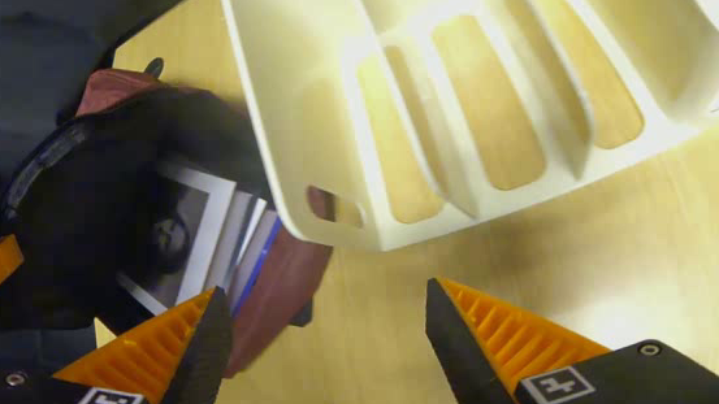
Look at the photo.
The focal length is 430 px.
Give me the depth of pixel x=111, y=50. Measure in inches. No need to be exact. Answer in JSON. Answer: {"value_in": 25}
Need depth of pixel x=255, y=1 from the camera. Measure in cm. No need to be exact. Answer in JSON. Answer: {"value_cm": 26}
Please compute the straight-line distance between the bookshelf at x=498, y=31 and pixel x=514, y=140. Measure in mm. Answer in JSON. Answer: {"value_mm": 113}
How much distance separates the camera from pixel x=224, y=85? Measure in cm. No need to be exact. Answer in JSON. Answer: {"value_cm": 48}
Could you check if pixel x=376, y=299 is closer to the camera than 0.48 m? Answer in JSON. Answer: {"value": true}
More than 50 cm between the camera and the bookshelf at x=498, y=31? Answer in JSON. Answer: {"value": false}
